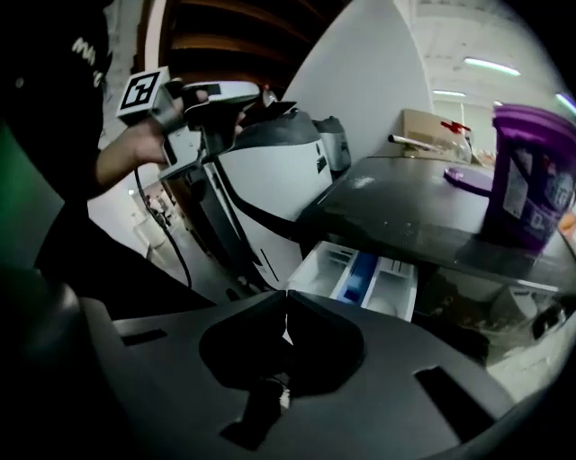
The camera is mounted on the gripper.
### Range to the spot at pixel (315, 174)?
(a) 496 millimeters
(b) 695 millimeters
(a)

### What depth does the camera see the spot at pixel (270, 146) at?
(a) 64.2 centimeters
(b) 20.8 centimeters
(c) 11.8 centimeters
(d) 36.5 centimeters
(d)

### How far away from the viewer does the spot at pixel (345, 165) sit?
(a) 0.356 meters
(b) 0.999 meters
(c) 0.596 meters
(b)

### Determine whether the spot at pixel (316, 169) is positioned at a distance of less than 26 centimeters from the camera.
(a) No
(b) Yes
(a)

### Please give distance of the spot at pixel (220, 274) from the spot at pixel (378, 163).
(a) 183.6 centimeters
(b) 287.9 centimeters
(a)

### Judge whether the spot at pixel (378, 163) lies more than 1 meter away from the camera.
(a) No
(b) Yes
(a)

